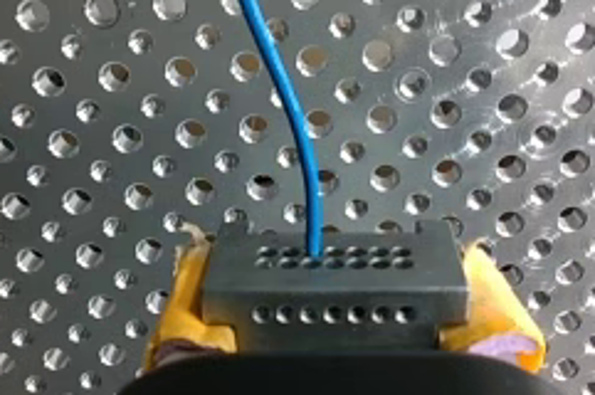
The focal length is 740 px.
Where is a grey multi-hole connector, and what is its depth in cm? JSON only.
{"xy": [366, 297], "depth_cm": 11.4}
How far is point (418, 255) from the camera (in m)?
0.121
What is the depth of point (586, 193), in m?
0.243
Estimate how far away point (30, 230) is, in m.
0.247
